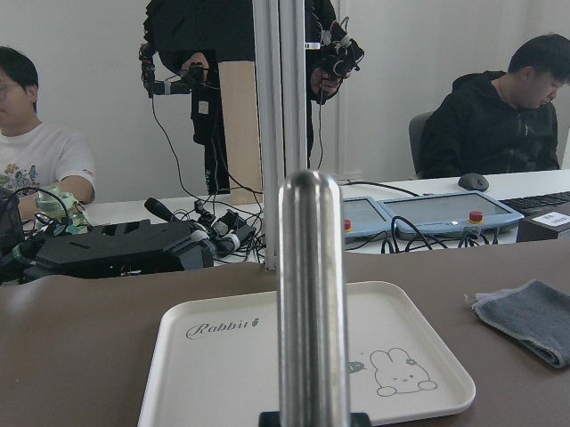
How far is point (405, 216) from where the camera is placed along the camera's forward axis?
101.6cm

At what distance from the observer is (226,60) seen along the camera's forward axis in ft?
3.581

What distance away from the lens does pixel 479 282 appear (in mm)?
572

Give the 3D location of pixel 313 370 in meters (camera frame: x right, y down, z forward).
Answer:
(0.006, 0.035, 0.093)

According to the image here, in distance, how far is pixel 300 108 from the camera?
53.8cm

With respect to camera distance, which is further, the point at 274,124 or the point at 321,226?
the point at 274,124

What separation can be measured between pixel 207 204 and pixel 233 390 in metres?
0.853

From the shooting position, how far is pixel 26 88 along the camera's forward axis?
137.2cm

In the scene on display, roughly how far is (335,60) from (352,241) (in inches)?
22.75

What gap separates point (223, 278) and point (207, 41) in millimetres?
722

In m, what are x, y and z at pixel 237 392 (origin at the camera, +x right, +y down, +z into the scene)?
(-0.046, 0.171, 0.400)

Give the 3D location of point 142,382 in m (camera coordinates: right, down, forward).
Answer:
(-0.144, 0.169, 0.419)

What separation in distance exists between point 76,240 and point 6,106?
92.5 centimetres

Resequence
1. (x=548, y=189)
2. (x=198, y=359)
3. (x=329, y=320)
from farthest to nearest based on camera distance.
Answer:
(x=548, y=189) → (x=198, y=359) → (x=329, y=320)

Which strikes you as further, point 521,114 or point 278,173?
point 521,114

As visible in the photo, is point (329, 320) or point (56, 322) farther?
point (56, 322)

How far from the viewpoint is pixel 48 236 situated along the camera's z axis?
775mm

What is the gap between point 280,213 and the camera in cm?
10.8

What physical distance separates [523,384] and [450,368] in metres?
0.067

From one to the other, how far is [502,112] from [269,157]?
4.498ft

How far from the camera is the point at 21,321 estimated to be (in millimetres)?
524

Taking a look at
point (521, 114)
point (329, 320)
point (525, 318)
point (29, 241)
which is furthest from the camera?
point (521, 114)

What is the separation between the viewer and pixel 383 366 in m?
0.425
